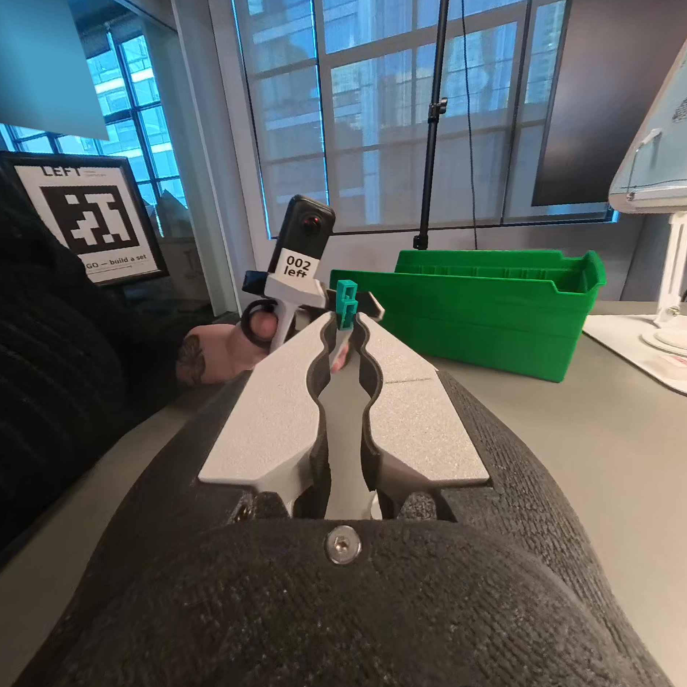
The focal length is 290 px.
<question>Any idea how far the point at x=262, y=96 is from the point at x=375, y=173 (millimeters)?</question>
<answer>approx. 1253 millimeters</answer>
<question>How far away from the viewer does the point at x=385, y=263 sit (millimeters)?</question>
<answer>approx. 2825 millimeters</answer>
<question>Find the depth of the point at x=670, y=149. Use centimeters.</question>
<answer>approx. 33.1 centimeters</answer>
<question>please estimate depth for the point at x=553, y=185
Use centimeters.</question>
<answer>approx. 108.2 centimeters</answer>
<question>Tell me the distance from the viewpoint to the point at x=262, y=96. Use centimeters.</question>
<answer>approx. 265.8 centimeters</answer>
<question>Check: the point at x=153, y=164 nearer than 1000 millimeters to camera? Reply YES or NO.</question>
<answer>NO</answer>
